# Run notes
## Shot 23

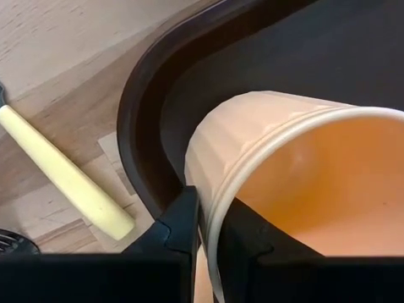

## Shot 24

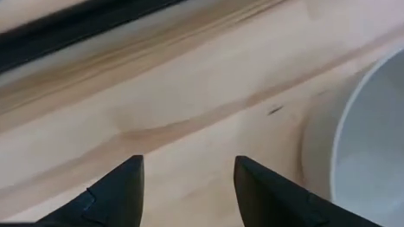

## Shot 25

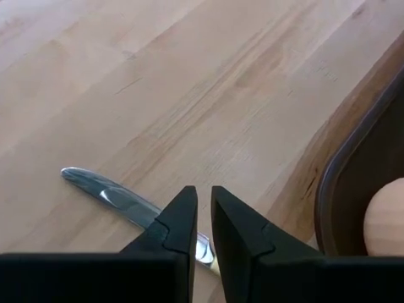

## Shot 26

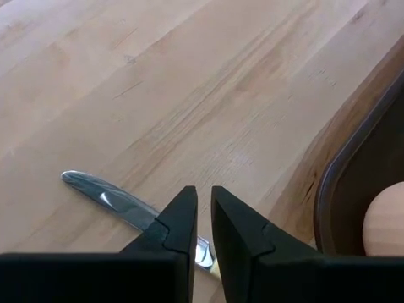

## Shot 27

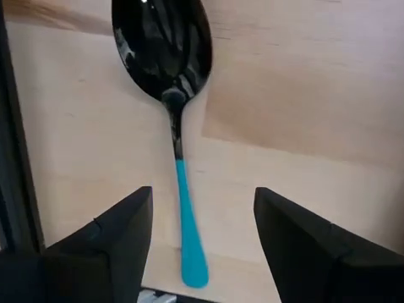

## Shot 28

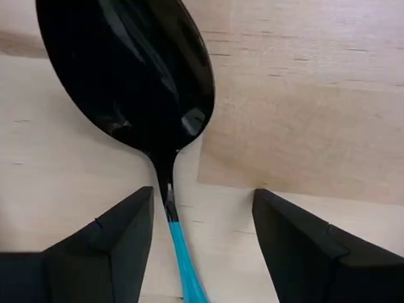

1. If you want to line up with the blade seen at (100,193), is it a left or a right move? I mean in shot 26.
left
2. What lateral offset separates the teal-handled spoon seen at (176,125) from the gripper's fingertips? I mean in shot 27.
1.3 centimetres left
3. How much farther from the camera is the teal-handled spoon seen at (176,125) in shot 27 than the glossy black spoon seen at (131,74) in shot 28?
6.2 centimetres
